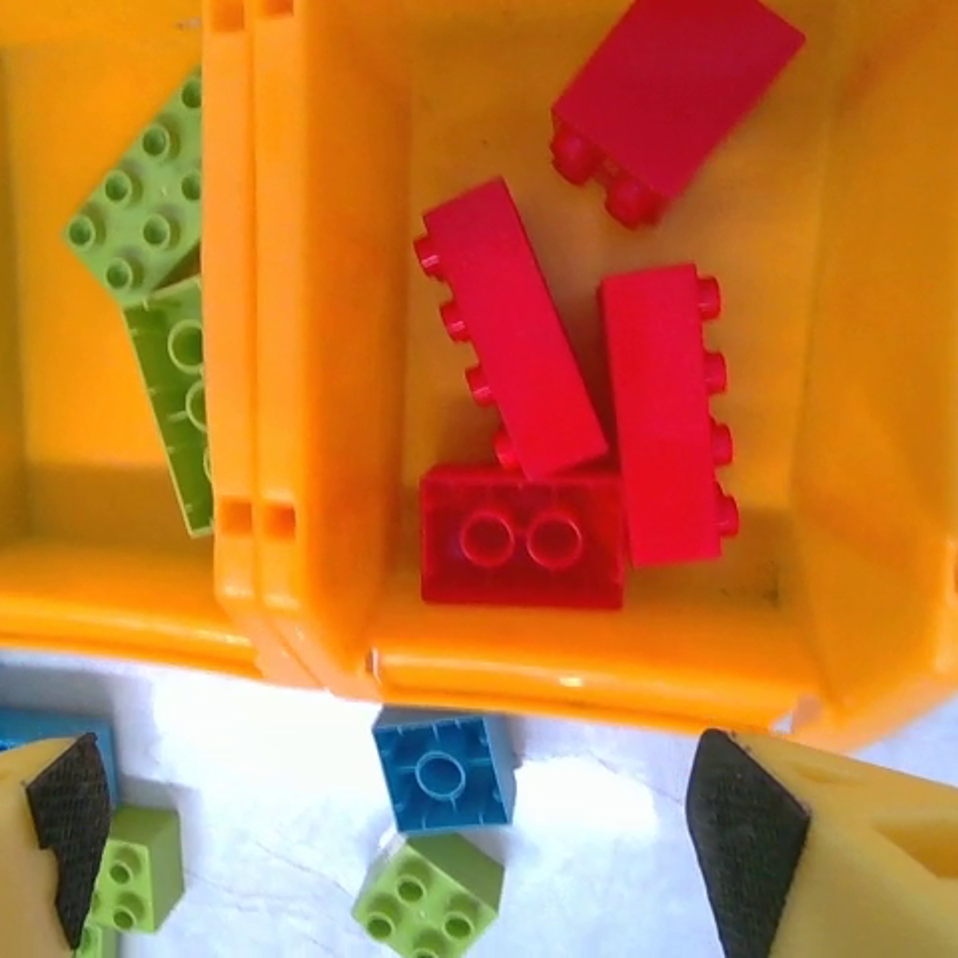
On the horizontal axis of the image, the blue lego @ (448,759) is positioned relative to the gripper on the right.
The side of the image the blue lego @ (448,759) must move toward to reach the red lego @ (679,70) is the right.
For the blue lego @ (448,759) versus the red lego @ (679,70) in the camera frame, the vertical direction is down.
